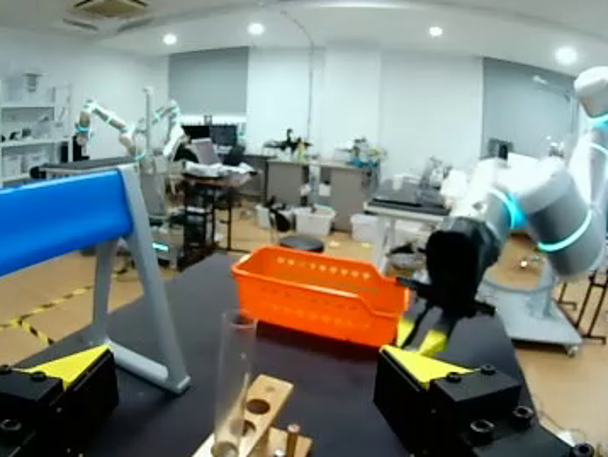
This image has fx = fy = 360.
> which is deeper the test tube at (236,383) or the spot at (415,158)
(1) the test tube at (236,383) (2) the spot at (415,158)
(2) the spot at (415,158)
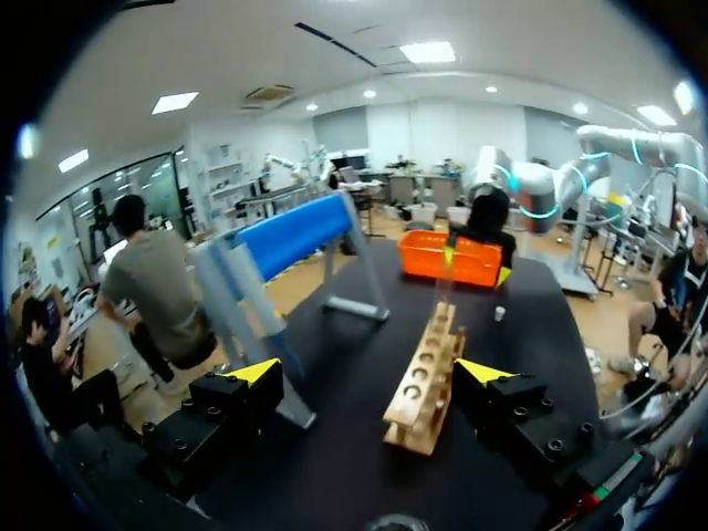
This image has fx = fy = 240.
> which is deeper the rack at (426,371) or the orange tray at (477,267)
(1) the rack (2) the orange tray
(2) the orange tray
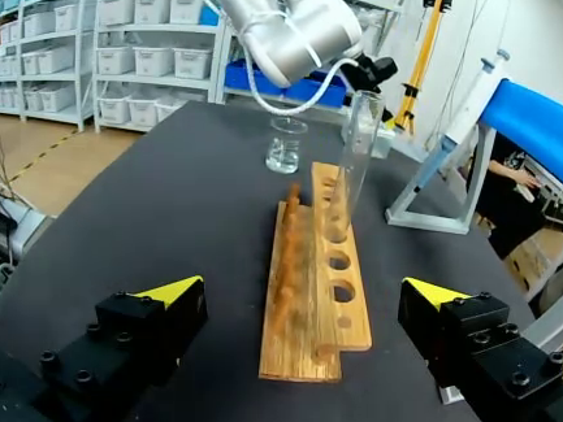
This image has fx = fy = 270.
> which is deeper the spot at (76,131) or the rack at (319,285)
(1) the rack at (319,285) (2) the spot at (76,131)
(2) the spot at (76,131)
